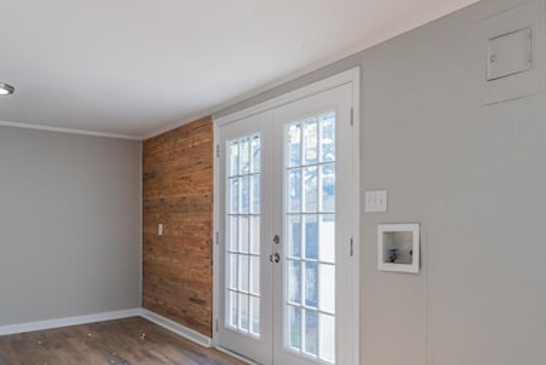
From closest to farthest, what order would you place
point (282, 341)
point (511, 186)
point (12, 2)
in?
point (511, 186), point (12, 2), point (282, 341)

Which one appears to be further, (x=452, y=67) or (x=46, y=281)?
(x=46, y=281)

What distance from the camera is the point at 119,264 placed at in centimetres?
596

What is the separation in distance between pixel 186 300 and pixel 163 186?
4.76 ft

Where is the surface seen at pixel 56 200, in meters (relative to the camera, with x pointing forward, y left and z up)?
(5.65, 2.50, -0.24)

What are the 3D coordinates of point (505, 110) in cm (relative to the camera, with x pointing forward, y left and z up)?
(200, -108, 33)

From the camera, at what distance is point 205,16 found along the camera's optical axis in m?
2.56

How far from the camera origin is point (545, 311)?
176cm

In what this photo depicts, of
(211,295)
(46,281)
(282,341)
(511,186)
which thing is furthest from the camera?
(46,281)

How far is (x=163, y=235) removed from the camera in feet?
18.2

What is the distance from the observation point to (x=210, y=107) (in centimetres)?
458

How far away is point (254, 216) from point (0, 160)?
3.20 meters

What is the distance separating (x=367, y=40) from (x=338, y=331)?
1.85 metres

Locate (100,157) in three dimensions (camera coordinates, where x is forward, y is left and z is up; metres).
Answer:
(5.96, 2.10, 0.28)

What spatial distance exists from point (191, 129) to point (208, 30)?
7.80 ft

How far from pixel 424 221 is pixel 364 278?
57 centimetres

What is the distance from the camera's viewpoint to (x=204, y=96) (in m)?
4.17

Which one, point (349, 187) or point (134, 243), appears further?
point (134, 243)

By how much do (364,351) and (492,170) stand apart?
4.47 ft

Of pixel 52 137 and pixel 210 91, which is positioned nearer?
pixel 210 91

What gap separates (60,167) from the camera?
5699 millimetres

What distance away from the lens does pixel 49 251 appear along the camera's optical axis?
5567mm

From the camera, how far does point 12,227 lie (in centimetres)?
540
